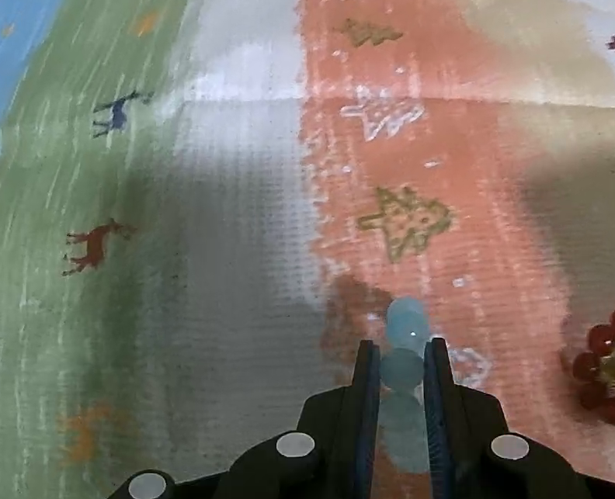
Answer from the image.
Operator: the camera and the striped cloth located at (253, 164) more than 7 inches apart? Answer yes or no. It may not be in the frame, in which case answer "none".
Robot: yes
